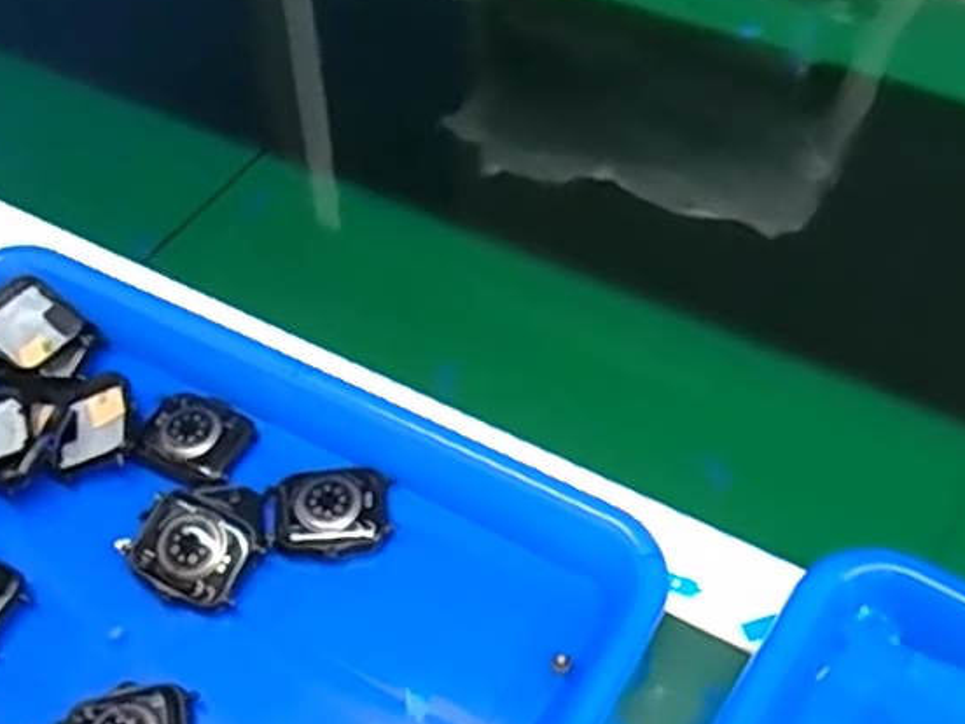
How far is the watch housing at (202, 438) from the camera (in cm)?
43.6
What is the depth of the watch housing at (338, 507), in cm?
41.1
